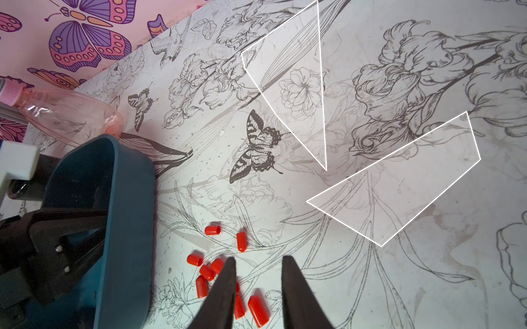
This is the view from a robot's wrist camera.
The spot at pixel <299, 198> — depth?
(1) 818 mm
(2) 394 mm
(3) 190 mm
3
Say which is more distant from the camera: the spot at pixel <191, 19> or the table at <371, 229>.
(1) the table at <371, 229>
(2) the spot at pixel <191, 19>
2
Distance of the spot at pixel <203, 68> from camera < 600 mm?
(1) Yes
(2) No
1
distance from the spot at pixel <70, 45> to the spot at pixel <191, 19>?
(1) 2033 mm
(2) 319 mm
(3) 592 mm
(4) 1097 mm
2
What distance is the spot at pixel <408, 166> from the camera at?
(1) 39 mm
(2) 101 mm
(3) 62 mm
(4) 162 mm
4
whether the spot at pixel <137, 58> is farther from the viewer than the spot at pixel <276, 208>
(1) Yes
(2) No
1
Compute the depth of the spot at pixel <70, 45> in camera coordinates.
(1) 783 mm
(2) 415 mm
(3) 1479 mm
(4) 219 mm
2
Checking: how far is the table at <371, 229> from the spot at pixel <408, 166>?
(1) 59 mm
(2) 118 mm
1
